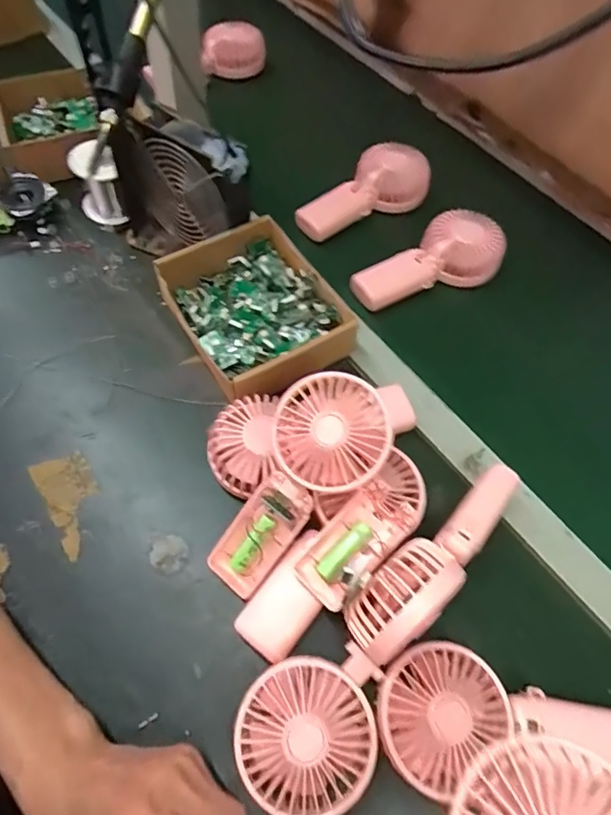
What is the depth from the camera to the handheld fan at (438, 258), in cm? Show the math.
Edge pixels: (349, 279), (506, 240)
Real size across the line of sight ~ 18.1 cm
Size in pixels = sqrt((506 - 349)**2 + (279 - 240)**2) = 162 px
Focal length ~ 500 px
Depth = focal length * real size / size in pixels = 500 * 18.1 / 162 = 55.9 cm
